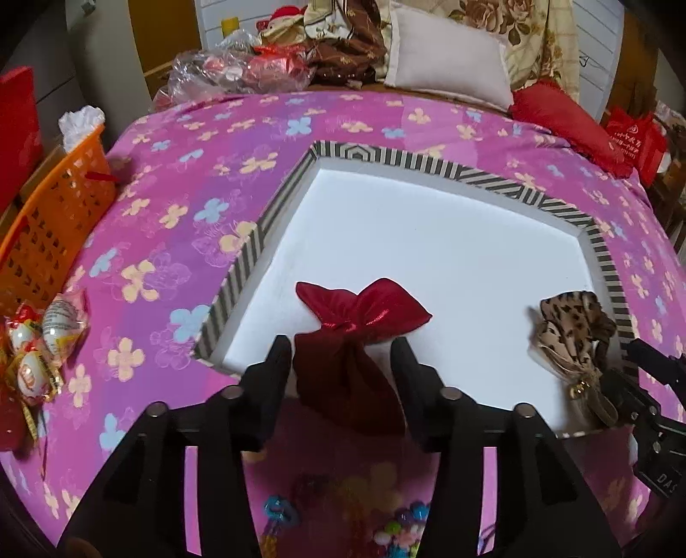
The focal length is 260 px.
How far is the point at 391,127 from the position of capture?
343mm

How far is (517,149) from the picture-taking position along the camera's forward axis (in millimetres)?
315

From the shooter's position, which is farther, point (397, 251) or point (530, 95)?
point (530, 95)

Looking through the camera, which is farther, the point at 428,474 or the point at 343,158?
the point at 343,158

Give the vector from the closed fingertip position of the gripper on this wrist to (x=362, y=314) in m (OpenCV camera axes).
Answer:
(0.014, -0.016, 0.021)

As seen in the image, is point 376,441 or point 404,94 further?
point 404,94

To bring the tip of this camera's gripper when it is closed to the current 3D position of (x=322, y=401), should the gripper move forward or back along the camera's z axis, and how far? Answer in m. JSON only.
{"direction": "back", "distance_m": 0.023}

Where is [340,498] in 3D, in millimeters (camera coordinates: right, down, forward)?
(1, 124, 114)

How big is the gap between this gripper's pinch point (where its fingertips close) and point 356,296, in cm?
4.1

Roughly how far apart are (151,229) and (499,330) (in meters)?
0.347

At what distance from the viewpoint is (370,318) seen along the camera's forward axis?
0.150 meters

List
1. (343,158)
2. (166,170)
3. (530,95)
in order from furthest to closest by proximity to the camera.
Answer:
(530,95), (166,170), (343,158)

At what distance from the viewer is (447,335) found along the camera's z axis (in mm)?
167

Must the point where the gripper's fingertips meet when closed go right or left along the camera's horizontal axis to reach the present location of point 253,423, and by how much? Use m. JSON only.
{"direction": "left", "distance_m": 0.026}

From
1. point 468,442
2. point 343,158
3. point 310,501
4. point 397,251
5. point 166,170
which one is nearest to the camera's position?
point 468,442

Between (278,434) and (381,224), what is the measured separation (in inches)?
7.04

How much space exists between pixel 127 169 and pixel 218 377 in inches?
16.05

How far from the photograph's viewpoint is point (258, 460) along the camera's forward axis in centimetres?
12.6

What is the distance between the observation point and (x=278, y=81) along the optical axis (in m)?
0.512

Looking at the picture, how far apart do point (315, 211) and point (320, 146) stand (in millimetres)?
75

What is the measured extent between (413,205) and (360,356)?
165 mm

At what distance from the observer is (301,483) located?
119 mm

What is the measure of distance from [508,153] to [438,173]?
0.655ft

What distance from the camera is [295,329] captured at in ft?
0.563

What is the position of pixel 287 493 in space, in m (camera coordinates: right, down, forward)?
(-0.030, 0.123, 0.115)

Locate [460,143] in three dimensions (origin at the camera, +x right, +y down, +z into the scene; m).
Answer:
(0.168, -0.190, 0.303)

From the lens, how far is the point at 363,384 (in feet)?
0.354
